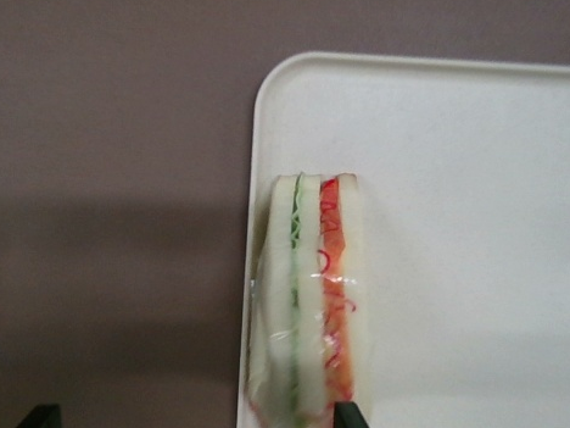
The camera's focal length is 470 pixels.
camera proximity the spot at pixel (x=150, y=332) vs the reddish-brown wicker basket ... Not in frame.
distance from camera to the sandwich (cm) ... 22.4
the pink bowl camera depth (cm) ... Not in this picture.
